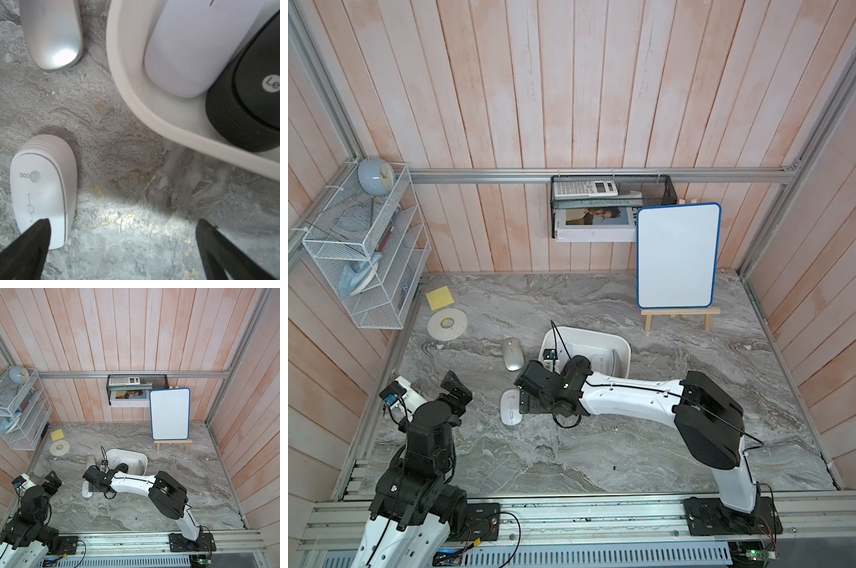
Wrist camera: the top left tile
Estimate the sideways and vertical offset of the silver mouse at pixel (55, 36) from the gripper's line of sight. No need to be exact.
0.06 m to the left, then 0.10 m up
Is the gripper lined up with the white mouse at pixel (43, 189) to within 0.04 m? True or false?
false
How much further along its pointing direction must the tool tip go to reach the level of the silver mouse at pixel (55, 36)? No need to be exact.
0.10 m
